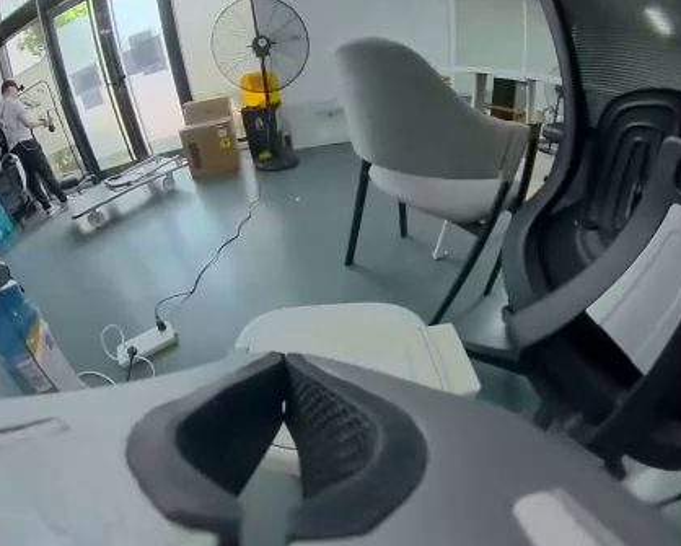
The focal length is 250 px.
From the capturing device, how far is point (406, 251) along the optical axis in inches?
44.87

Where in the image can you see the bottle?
(17, 338)

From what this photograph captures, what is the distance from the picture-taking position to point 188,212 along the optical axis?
1.47 m

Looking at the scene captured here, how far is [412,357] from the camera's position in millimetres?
338

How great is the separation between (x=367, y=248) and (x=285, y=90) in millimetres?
2162

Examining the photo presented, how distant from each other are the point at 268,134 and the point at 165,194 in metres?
1.19

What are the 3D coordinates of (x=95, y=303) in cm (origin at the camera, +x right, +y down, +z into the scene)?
(-113.7, 20.2, 82.7)

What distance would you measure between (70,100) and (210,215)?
2.88m

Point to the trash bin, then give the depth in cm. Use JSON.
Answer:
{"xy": [357, 334], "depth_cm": 37.4}

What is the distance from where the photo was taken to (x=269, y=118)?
2.04 meters

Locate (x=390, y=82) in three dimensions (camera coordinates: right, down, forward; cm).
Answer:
(10.2, -32.4, 35.7)

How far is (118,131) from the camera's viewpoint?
1.94 metres

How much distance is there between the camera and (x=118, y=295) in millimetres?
877

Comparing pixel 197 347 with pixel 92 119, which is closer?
pixel 197 347

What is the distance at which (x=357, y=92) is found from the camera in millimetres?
415

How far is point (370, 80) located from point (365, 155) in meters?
0.19

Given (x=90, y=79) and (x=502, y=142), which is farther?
(x=90, y=79)

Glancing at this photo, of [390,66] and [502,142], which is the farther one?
[502,142]

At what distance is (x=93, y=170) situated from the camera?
203.6 centimetres
